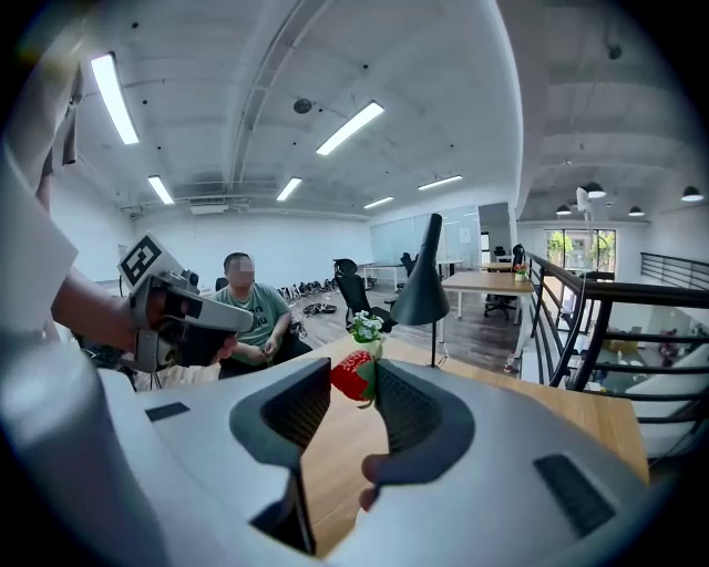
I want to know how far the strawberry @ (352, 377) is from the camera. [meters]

~0.095 meters

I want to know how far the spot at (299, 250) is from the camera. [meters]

~5.471 meters

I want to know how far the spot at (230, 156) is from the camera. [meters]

~2.290 meters

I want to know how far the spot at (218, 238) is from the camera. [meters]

~3.866 meters

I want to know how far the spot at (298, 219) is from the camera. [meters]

~5.465 meters

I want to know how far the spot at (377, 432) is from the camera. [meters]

~0.324 meters

